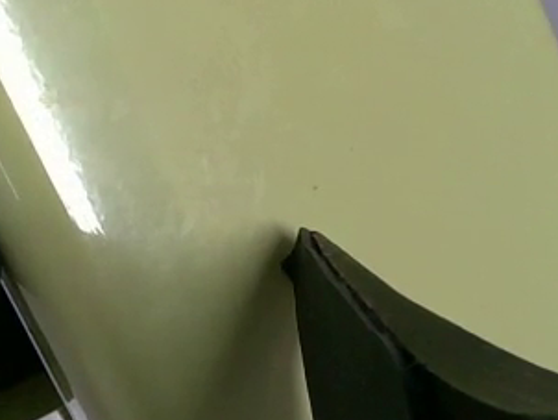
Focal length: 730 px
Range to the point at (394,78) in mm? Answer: Roughly 161 millimeters
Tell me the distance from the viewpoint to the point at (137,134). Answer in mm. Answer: Roughly 137 millimeters
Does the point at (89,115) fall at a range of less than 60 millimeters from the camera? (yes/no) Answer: No
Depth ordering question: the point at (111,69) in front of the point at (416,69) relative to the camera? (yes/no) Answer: Yes
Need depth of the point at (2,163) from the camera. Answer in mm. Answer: Roughly 130 millimeters
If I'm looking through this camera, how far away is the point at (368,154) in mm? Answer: Roughly 158 millimeters
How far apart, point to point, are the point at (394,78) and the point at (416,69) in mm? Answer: Roughly 6 millimeters
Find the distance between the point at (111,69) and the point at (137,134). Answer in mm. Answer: Roughly 13 millimeters
